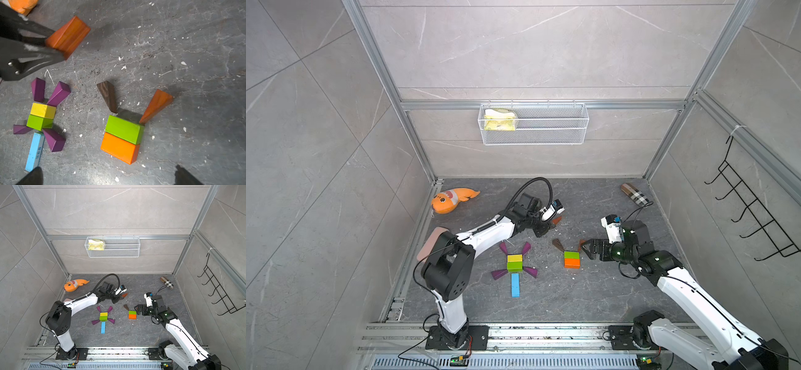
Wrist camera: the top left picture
The along-axis distance from the fingertips to the orange-brown wedge at (155, 106) works out to 12 centimetres.
The TCP must translate sideways to align with the orange-brown wedge at (155, 106), by 7 centimetres to the right.
